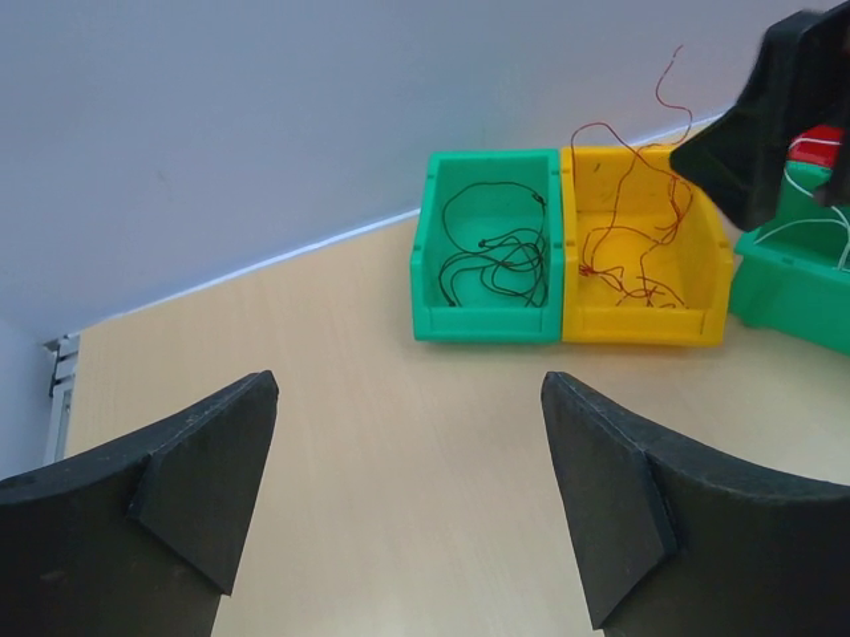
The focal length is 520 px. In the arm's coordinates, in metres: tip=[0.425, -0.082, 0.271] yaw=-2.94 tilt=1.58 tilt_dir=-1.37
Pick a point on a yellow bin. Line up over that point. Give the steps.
Yellow bin: pixel (630, 292)
Spot straight below the gripper: (477, 589)
Error right in the picture ≈ 0.150 m
Error up in the picture ≈ 0.229 m
Picture right, in the arm's axes = (cos(yaw), sin(yaw)) = (cos(-2.94), sin(-2.94)) = (-0.980, -0.200)
Picture up, in the arm's axes = (-sin(yaw), cos(yaw)) = (0.200, -0.980)
Move = error right * picture right + error up * picture up = 0.150 * (-0.980, -0.200) + 0.229 * (0.200, -0.980) = (-0.101, -0.254) m
Goal = tip + move = (0.425, -0.082) + (-0.101, -0.254) = (0.324, -0.336) m
Distance to move = sqrt((-0.101)^2 + (-0.254)^2) = 0.273 m
Lined up to begin with (within 0.02 m)? 0.273 >= 0.02, so no
